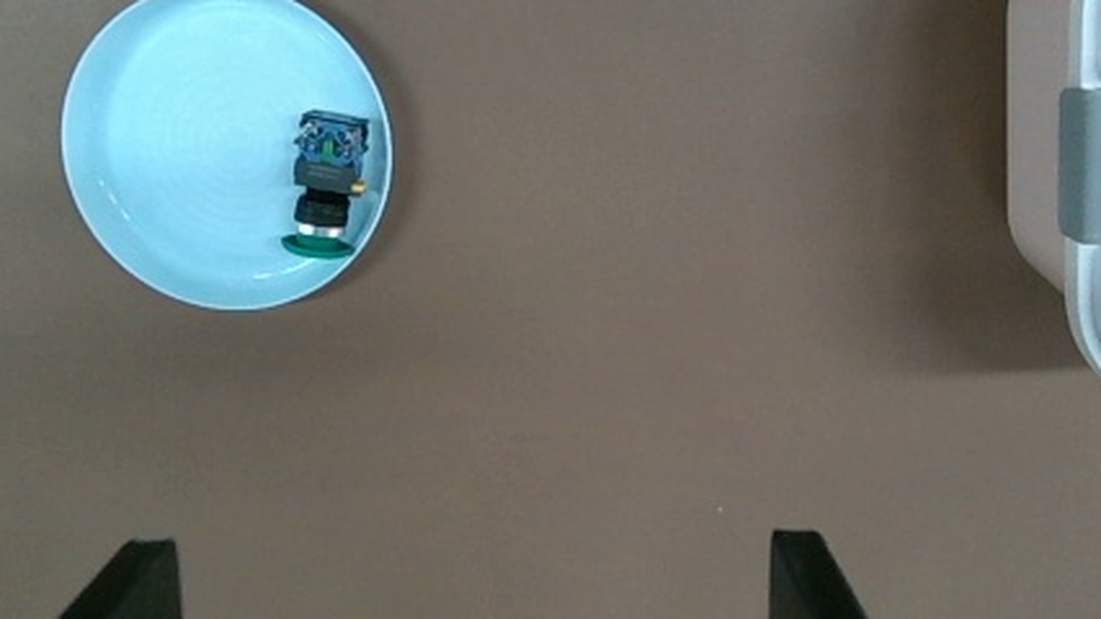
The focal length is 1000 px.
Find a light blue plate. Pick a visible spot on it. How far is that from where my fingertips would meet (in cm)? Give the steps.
Where the fingertips would meet: at (481, 554), depth ≈ 16.4 cm
Light blue plate: at (189, 94), depth ≈ 56.7 cm
Ahead = object depth - fingertip depth = 56.7 - 16.4 = 40.3 cm
Right of the fingertips ≈ -19.1 cm
Down from the fingertips ≈ -10.9 cm
Straight-line distance = √(ahead² + right² + down²) = √(40.3² + (-19.1)² + (-10.9)²) = 45.9 cm
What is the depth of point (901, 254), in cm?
57.3
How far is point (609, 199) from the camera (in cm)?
57.2
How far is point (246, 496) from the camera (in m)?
0.617
